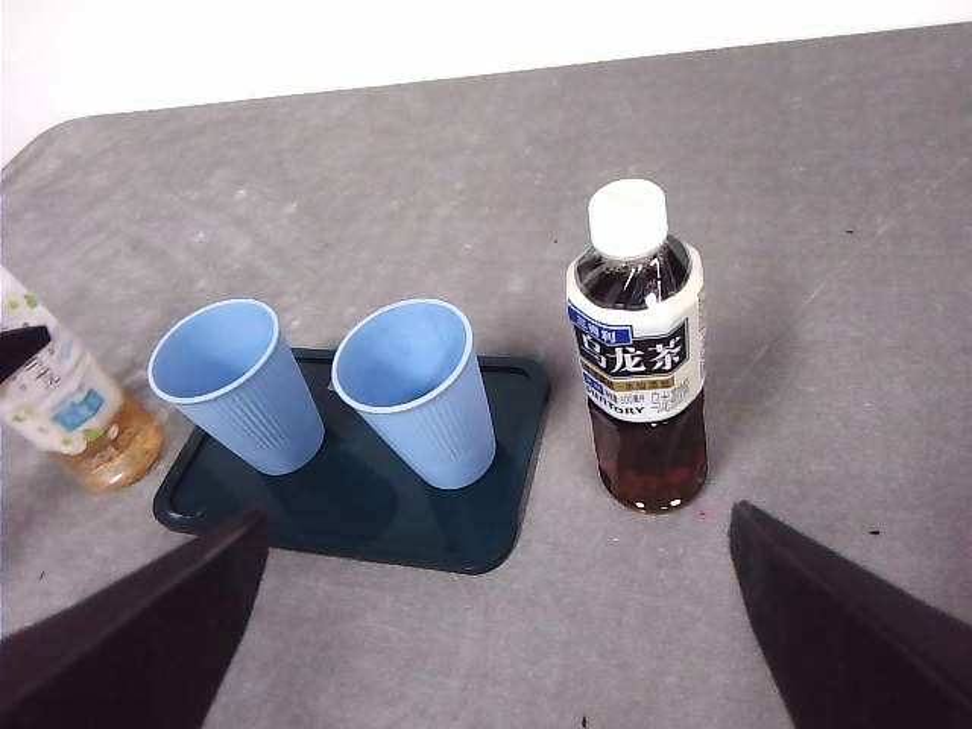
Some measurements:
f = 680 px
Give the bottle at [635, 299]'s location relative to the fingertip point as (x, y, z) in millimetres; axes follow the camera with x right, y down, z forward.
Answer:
(55, -55, 154)
